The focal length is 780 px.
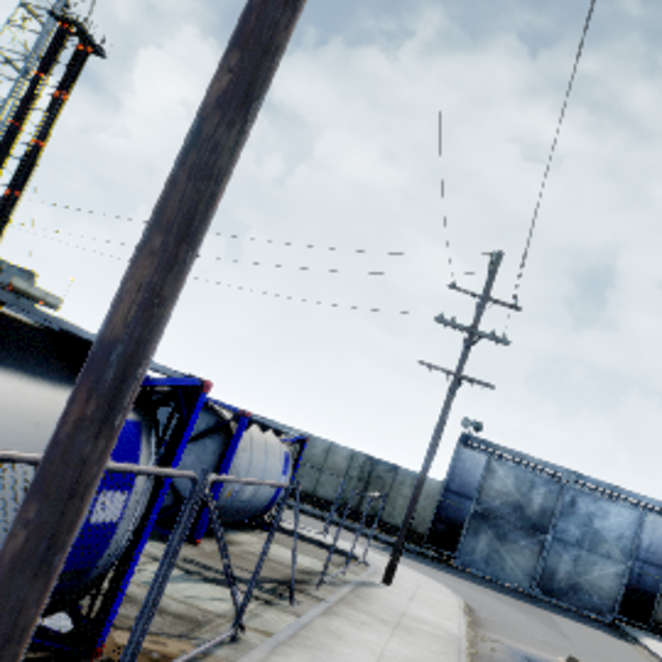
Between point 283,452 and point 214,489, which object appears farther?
point 283,452

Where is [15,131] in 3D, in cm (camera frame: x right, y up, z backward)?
(-2153, 1396, -5796)

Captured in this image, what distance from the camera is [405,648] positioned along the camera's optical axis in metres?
13.9

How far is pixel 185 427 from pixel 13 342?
2.78 meters

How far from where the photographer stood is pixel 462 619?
779 inches

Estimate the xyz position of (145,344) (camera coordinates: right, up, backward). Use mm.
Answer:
(-656, -49, -2978)

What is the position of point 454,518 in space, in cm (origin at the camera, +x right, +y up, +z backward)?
(635, -937, -3872)

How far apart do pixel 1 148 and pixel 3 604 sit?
6058cm

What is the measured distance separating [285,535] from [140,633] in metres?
17.7

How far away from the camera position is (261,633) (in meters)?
11.6

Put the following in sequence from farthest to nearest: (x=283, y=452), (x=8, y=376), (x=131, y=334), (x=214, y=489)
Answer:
(x=283, y=452) → (x=214, y=489) → (x=8, y=376) → (x=131, y=334)

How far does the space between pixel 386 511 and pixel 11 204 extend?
3716 cm

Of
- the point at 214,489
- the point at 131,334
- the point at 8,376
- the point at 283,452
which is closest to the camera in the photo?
the point at 131,334

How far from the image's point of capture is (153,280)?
2978 millimetres

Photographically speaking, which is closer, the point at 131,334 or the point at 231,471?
the point at 131,334

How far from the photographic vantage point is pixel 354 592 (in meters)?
18.2

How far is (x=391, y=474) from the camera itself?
39.8 m

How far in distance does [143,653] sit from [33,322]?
4.16 m

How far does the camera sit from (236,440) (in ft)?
57.3

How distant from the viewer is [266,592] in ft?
48.4

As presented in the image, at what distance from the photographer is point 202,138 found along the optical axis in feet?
10.0

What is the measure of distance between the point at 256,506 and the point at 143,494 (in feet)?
44.4
